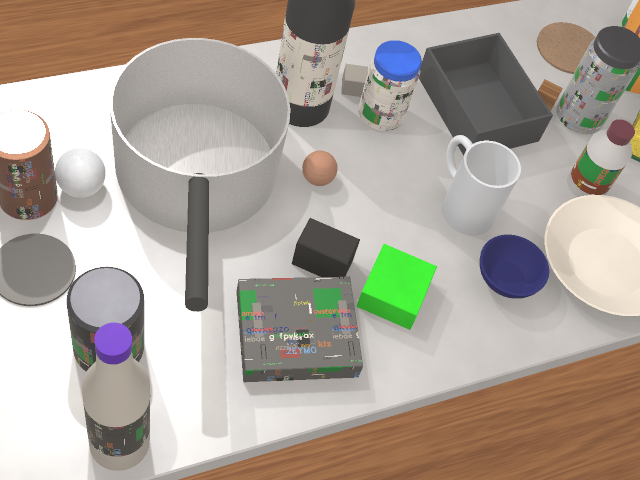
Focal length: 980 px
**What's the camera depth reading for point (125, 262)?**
Around 110.2 centimeters.

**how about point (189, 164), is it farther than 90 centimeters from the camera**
Yep.

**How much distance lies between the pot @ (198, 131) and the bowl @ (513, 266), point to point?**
Around 41.8 centimeters.

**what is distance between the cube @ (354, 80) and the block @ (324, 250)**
Around 27.8 centimeters.

